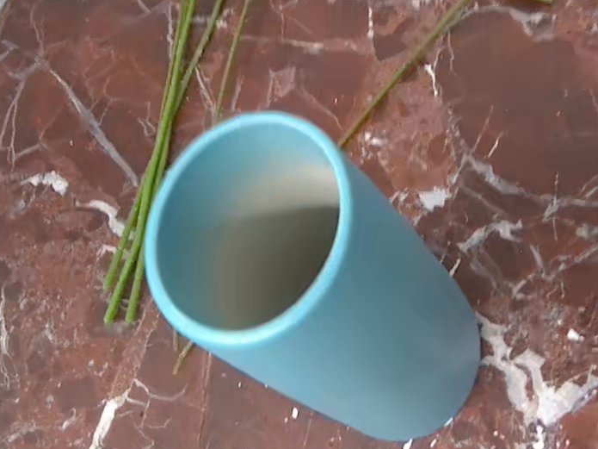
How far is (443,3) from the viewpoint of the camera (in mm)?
444

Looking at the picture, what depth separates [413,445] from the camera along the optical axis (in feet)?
1.140

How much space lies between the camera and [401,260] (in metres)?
0.201

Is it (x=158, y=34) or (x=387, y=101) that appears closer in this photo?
(x=387, y=101)

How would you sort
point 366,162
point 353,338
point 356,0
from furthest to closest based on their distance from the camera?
point 356,0 > point 366,162 > point 353,338

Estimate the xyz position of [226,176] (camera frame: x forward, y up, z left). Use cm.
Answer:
(20.7, 1.7, 2.4)

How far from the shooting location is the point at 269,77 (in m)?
0.487

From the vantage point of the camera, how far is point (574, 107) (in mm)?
374

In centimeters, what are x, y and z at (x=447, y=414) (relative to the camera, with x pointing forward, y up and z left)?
(32.7, -9.8, -8.5)

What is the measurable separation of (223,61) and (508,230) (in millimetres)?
286

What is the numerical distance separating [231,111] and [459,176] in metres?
0.202

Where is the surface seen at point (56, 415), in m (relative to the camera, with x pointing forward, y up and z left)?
(0.452, -0.126, 0.171)

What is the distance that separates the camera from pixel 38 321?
1.605 feet

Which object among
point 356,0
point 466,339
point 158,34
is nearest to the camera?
point 466,339

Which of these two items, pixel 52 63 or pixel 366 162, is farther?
pixel 52 63

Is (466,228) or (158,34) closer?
(466,228)

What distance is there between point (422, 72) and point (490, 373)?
211 millimetres

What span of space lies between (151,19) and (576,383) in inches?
18.58

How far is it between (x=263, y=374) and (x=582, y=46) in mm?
329

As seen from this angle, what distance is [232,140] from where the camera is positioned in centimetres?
19.8

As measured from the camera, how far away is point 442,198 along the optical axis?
39.0cm

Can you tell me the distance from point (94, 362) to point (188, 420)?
0.093 meters

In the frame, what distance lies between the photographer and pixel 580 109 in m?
0.372
